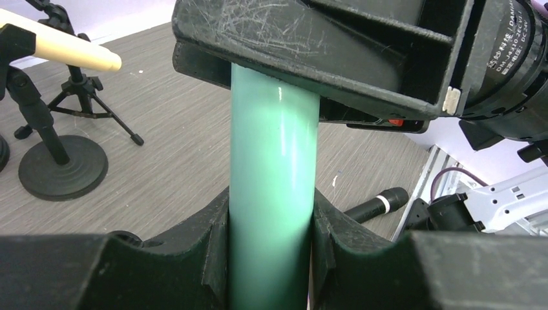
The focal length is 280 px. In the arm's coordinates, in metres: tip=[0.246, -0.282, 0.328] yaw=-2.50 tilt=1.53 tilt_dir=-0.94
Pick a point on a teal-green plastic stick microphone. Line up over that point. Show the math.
Teal-green plastic stick microphone: pixel (274, 161)
Where the gripper would land: (269, 190)
Gap right in the picture ≈ -0.013 m
Gap up in the picture ≈ -0.022 m (as if seen from straight overhead; perspective puts the point's pixel above the landing spot)
Picture right, in the arm's axes = (cos(yaw), sin(yaw)) = (cos(-2.50), sin(-2.50)) = (-0.801, -0.598)
Picture up, in the arm's axes = (-sin(yaw), cos(yaw)) = (0.598, -0.801)
Move = gap right × picture right + gap up × picture up = -0.013 × (-0.801, -0.598) + (-0.022) × (0.598, -0.801) = (-0.003, 0.025) m
Goal = tip + move = (0.246, -0.282) + (-0.003, 0.025) = (0.243, -0.257) m
Distance to move = √((-0.003)² + 0.025²) = 0.025 m
Already lined up (within 0.02 m)? 0.025 ≥ 0.02, so no
